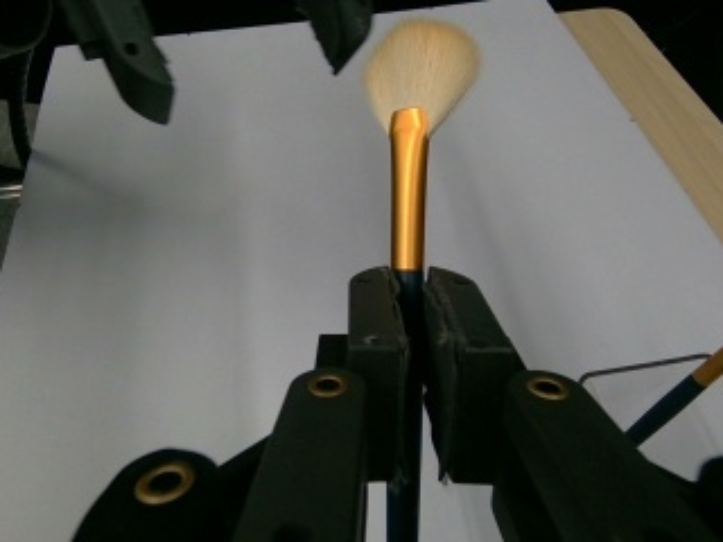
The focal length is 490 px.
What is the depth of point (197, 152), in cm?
39.9
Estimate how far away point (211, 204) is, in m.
0.369
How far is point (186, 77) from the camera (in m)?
0.446
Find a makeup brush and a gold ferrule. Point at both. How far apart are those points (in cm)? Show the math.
Makeup brush: pixel (423, 59), depth ≈ 8.8 cm
Gold ferrule: pixel (410, 123), depth ≈ 8.8 cm
Difference in the image plane ≈ 1.2 cm
Depth difference = 8.8 - 8.8 = 0.0 cm
Straight-line distance = √(difference in the image plane² + depth difference²) = √(1.2² + 0.0²) = 1.2 cm
